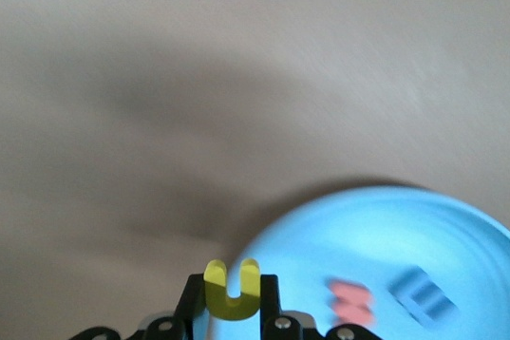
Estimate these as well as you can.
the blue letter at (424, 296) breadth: 2 cm
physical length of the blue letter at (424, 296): 4 cm
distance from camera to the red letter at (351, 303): 23 cm
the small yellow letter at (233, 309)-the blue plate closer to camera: the small yellow letter
